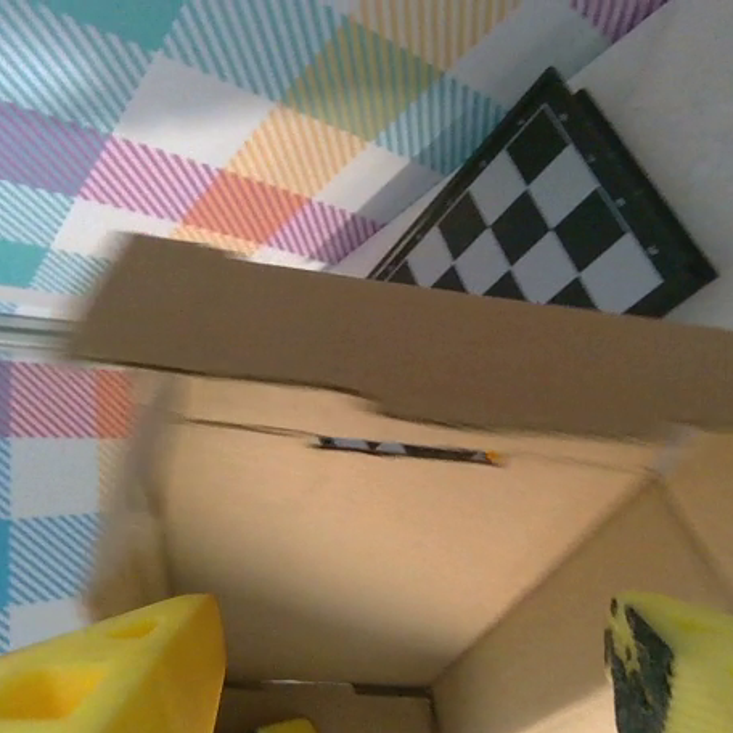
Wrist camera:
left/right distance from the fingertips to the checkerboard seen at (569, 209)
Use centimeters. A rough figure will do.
11 to the right

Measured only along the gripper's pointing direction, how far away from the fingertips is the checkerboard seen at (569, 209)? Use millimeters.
351

